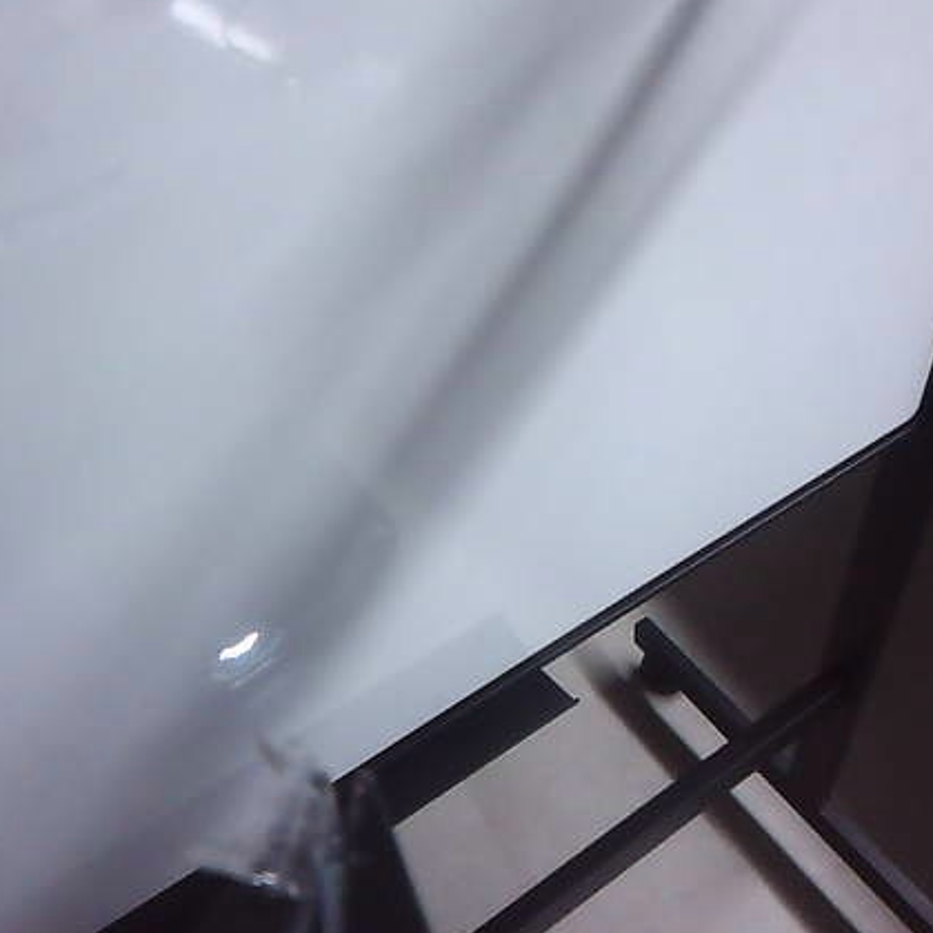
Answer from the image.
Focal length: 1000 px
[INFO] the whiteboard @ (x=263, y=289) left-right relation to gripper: left
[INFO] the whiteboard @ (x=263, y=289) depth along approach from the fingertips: 9.7in
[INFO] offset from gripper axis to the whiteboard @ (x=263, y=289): left: 1.9in, down: 1.9in
